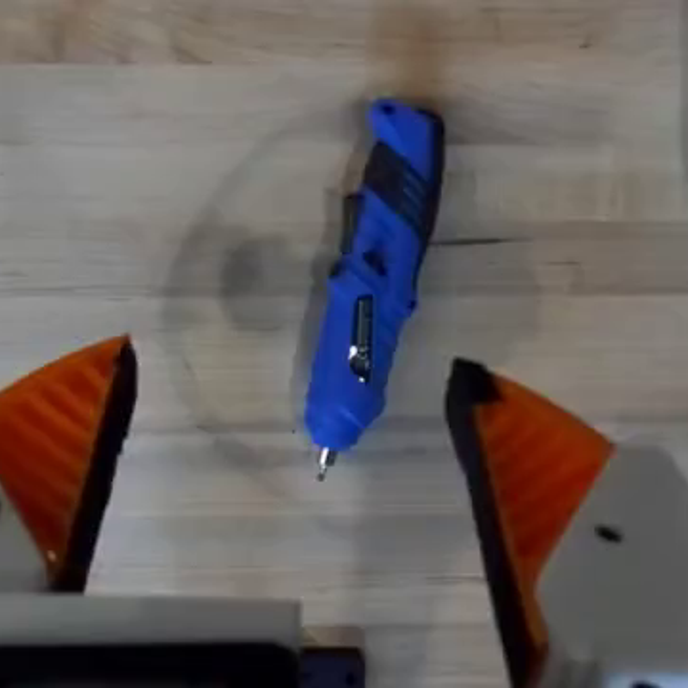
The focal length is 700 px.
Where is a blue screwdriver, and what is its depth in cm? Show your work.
Location: (394, 201)
Edges: (329, 284), (415, 303)
Size in pixels = √((415 - 329)² + (303 - 284)²) = 88 px
Actual size ≈ 5.1 cm
Distance = focal length · actual size / size in pixels = 700 · 5.1 / 88 = 40.6 cm
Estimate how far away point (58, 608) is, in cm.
11.4
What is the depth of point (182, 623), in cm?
10.9
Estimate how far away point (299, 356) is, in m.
0.44
